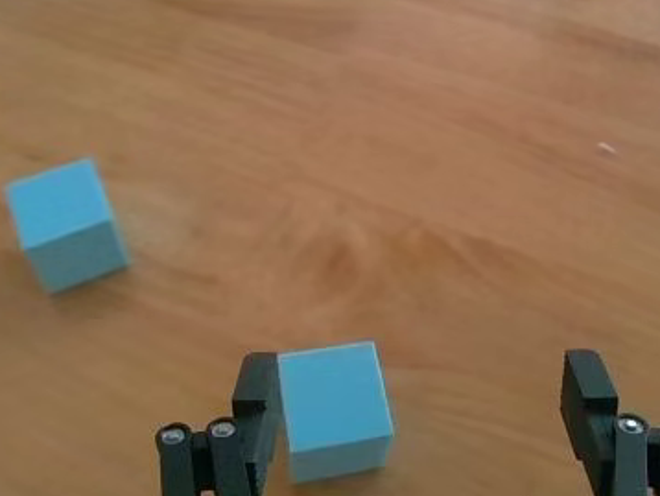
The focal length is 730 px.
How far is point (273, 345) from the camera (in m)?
0.252
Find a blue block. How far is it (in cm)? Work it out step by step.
Pixel: (67, 231)
Edges: (46, 172), (85, 281)
Size in pixels = sqrt((85 - 46)**2 + (281 - 172)**2) = 116 px
Physical size ~ 4.1 cm
Depth = focal length * physical size / size in pixels = 730 * 4.1 / 116 = 25.8 cm
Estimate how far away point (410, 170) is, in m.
0.306
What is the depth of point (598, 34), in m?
0.372
